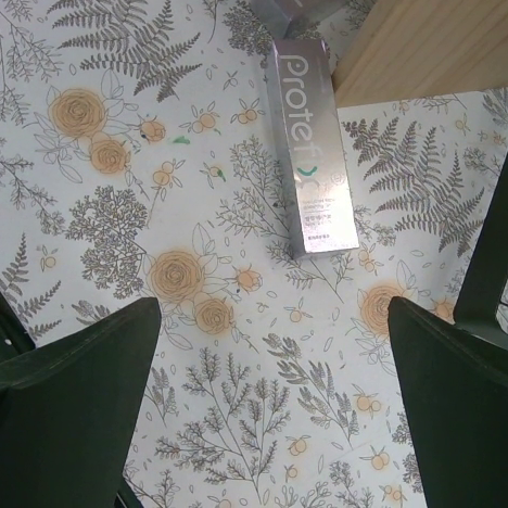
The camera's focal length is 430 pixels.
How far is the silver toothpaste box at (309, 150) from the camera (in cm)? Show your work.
Real span: about 16.6 cm
Opposite edges: (292, 41), (326, 252)
Apparent span = sqrt((326 - 292)^2 + (252 - 41)^2) = 214 px
Depth = focal length * real span / apparent span = 430 * 16.6 / 214 = 33.4 cm
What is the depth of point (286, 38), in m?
0.356
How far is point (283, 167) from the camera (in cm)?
33.7
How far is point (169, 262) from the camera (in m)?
0.325
